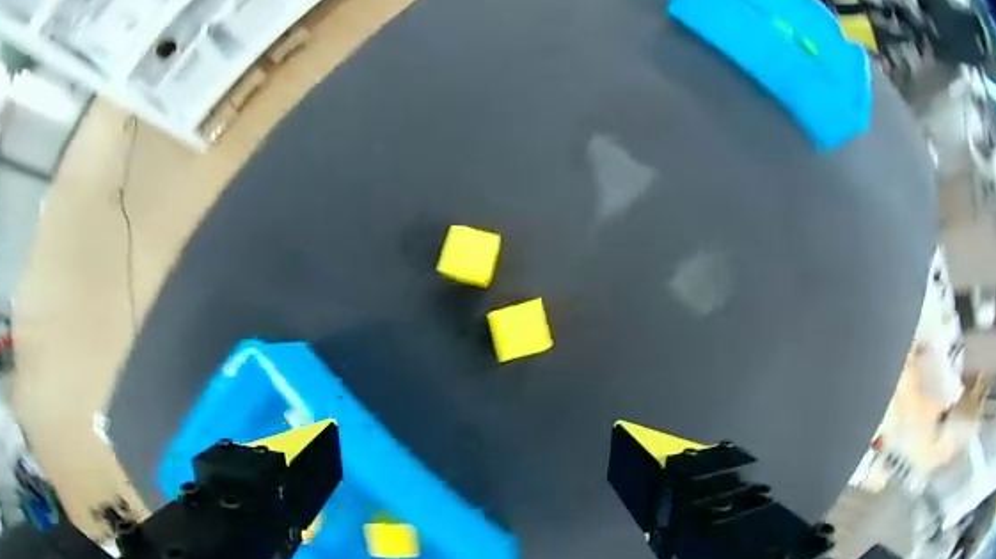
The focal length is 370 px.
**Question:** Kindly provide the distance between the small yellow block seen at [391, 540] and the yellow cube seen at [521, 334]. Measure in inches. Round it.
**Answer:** 6

